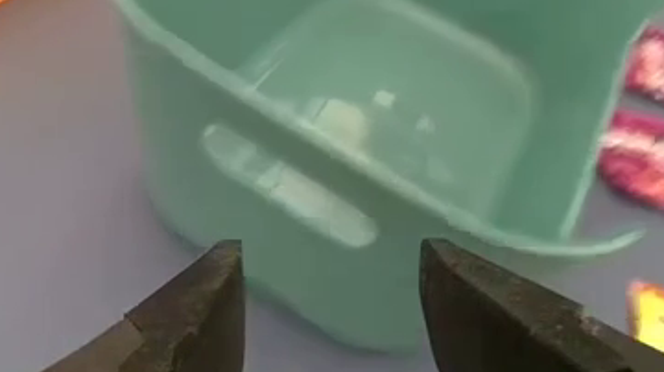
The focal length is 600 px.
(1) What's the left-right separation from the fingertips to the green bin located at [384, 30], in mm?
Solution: I'd say 58 mm to the right.
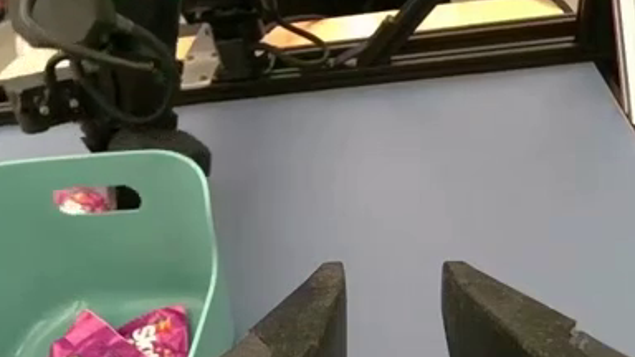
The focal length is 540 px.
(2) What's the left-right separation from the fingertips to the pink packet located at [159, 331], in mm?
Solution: I'd say 129 mm to the left.
